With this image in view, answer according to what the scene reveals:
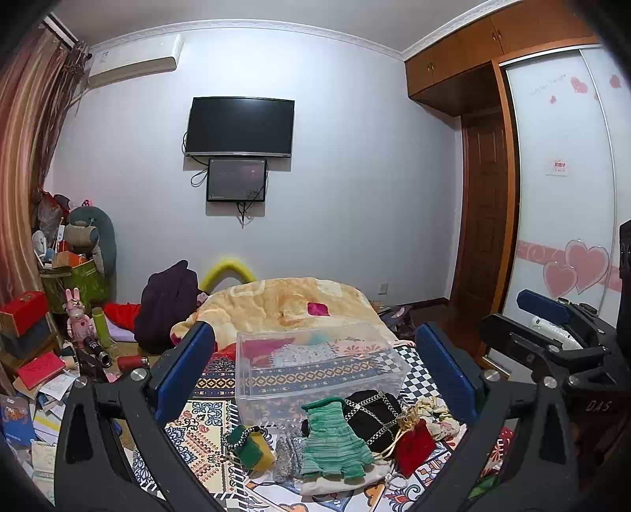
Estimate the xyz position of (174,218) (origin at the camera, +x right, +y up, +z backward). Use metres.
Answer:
(-0.978, 0.246, -1.461)

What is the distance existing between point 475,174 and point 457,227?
0.59 meters

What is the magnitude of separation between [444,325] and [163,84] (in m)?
3.09

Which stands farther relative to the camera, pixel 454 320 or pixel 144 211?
pixel 454 320

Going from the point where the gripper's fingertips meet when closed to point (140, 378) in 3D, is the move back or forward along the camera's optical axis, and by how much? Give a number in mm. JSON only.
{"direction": "back", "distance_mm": 71}

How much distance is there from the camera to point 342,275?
1938 mm

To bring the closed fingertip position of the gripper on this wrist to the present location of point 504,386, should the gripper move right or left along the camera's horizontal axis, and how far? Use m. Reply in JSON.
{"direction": "right", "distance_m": 0.066}

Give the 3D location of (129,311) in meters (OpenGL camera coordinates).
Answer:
(-0.867, -0.267, -0.855)

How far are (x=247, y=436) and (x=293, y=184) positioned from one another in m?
1.62

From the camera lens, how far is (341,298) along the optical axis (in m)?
1.02

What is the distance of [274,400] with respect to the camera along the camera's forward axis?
0.27 metres

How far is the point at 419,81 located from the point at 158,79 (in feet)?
7.10

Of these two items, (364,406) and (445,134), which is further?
(445,134)

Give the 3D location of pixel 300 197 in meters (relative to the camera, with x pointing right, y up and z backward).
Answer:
(-0.112, 0.408, -1.708)

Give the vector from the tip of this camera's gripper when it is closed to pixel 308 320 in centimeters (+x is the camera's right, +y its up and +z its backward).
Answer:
(-2.4, -19.7, -69.8)

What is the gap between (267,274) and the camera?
1.75 m

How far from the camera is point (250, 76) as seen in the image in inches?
55.00

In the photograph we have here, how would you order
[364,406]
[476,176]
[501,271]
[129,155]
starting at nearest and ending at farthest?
1. [364,406]
2. [501,271]
3. [129,155]
4. [476,176]

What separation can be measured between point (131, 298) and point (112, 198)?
766 millimetres

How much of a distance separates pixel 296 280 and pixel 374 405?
30.47 inches

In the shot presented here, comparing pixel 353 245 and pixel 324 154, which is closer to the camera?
pixel 324 154

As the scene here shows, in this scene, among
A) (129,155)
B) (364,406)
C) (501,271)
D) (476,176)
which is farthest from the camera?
(476,176)

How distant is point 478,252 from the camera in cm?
193.6

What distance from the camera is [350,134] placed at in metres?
1.72

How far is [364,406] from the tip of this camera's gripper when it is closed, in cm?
23.2

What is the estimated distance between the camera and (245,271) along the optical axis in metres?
1.67

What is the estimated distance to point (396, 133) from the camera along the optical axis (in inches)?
72.26
